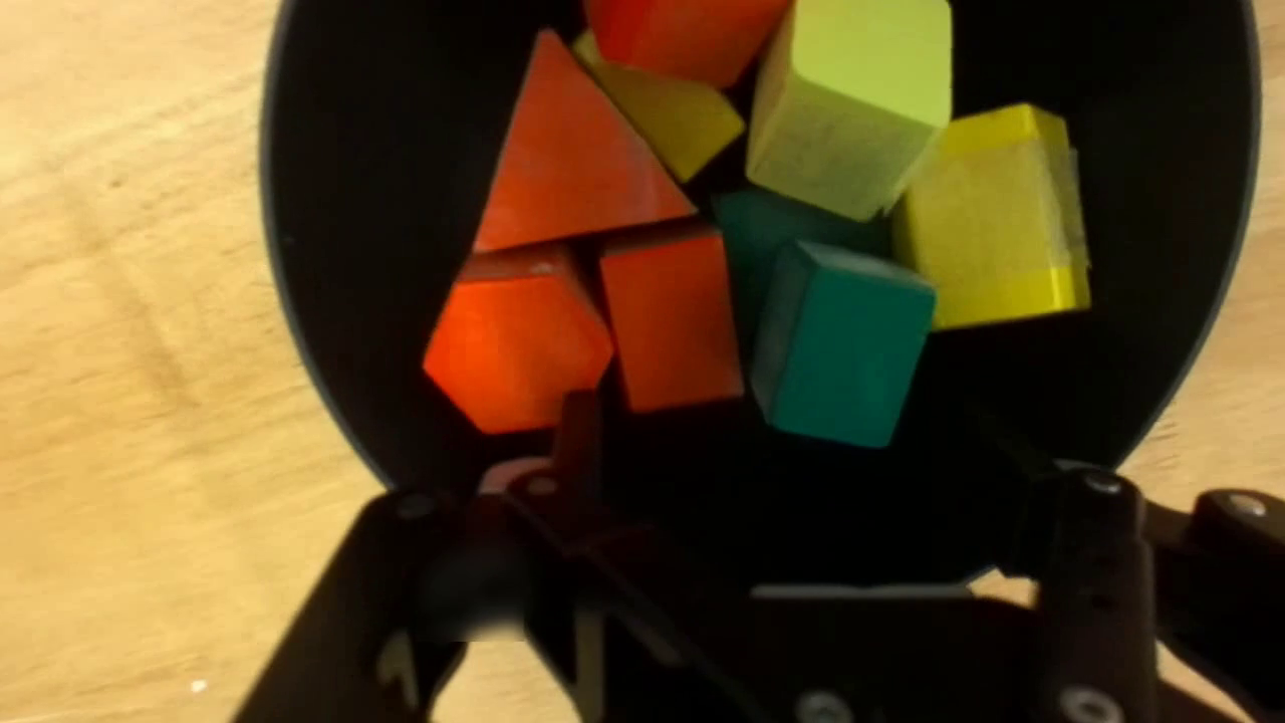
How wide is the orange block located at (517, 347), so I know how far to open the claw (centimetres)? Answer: 3.9 centimeters
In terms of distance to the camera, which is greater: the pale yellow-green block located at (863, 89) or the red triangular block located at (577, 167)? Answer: the red triangular block
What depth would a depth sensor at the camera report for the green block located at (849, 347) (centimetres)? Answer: 13.3 centimeters
